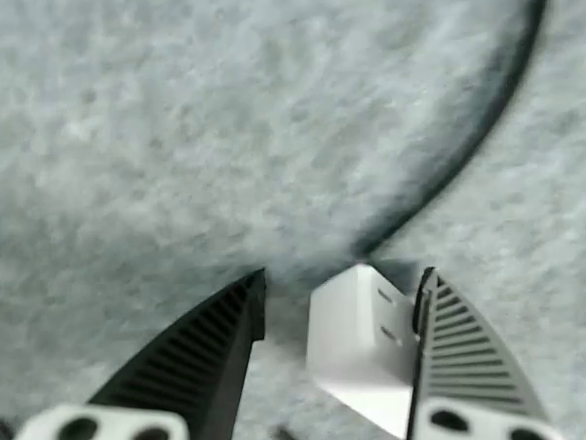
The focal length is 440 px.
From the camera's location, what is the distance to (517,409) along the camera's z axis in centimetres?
7.6

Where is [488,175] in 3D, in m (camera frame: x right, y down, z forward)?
(0.047, -0.011, 0.108)

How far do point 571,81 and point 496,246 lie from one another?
0.140ft

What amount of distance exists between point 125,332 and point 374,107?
89 millimetres

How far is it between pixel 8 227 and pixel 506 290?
13.1 centimetres

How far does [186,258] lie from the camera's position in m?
0.11

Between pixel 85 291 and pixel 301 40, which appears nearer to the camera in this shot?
pixel 301 40

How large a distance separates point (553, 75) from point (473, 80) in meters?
0.02

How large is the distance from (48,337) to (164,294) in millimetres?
36

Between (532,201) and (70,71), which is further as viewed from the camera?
(532,201)

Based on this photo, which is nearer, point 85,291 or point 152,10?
point 152,10

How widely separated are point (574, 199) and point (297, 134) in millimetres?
73

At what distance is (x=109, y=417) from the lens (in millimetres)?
73

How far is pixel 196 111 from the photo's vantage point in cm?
9.6

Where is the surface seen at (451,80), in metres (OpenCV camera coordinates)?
(0.035, -0.030, 0.097)

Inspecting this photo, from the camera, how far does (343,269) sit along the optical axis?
0.386 feet

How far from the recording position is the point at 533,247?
0.12 metres

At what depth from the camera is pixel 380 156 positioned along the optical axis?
104mm

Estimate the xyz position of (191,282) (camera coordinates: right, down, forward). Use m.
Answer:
(-0.027, 0.016, 0.116)

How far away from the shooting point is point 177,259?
11.2 centimetres

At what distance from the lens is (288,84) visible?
95mm
